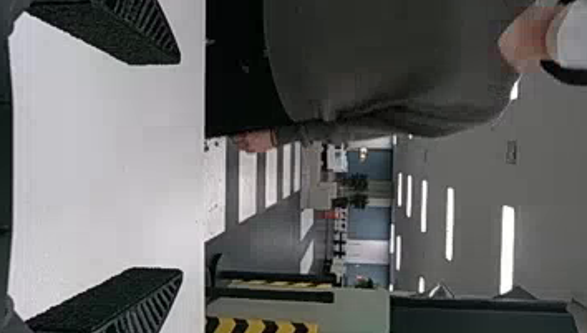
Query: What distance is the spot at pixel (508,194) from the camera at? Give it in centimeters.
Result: 382.0 centimeters.
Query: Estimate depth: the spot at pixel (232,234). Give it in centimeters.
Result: 304.6 centimeters.
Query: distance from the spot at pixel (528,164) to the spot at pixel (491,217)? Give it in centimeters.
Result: 111.4 centimeters.
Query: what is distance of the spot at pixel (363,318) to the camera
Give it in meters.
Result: 2.363 meters.
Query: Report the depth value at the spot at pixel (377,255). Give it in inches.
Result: 523.9 inches.
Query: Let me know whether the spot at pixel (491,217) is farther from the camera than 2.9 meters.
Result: Yes.
